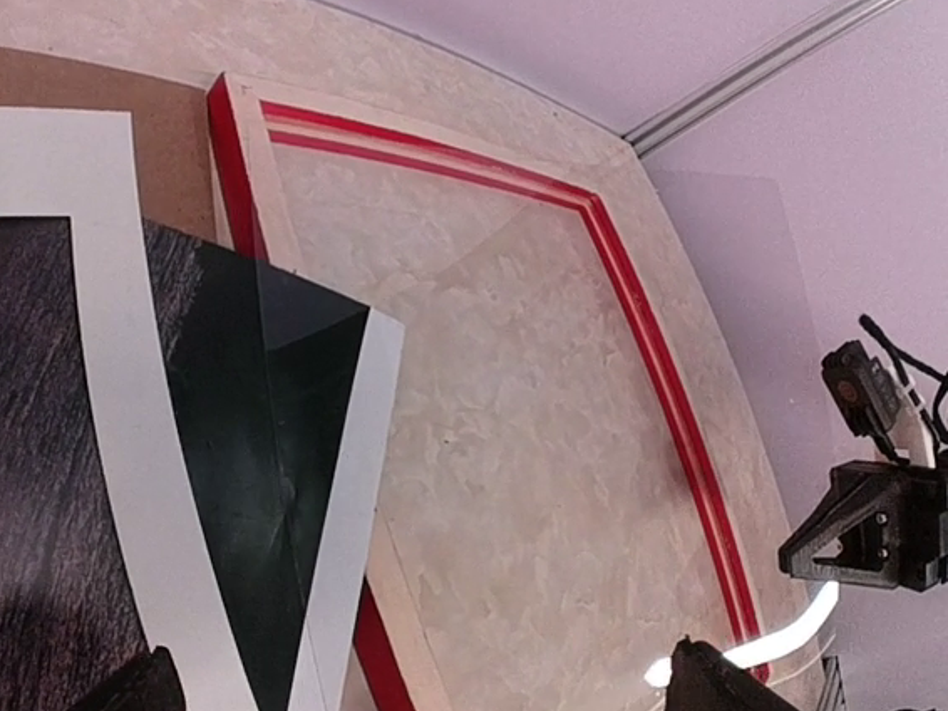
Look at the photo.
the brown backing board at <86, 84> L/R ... Left
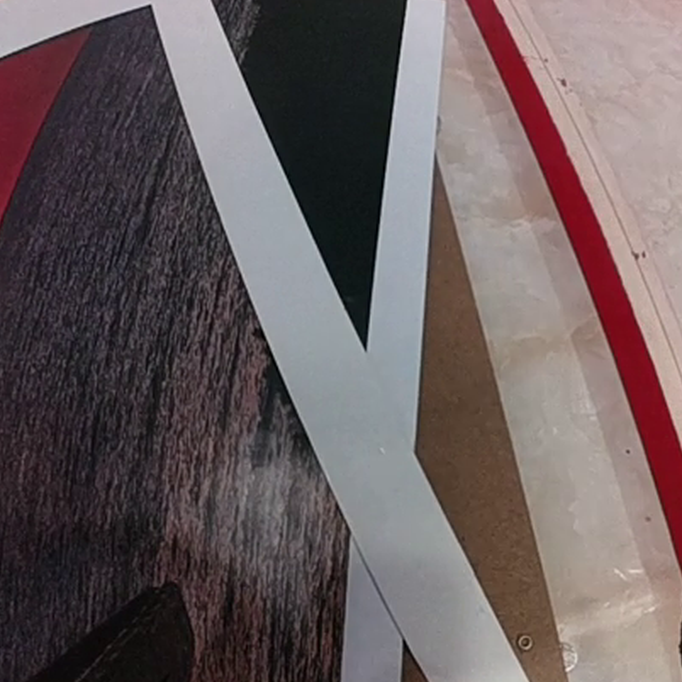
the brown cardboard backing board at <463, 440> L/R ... Right
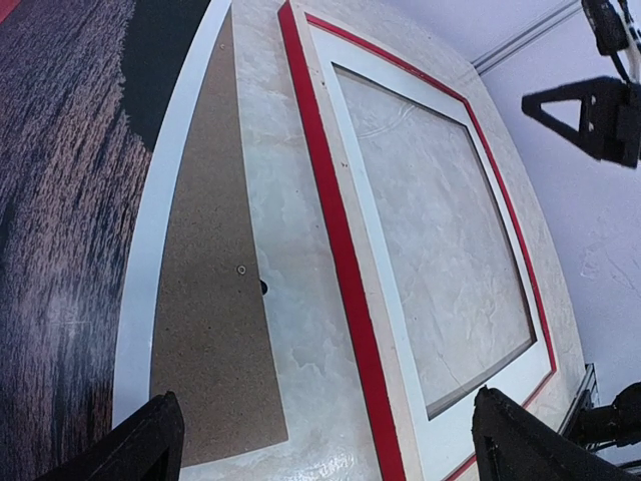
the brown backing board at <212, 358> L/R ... Left
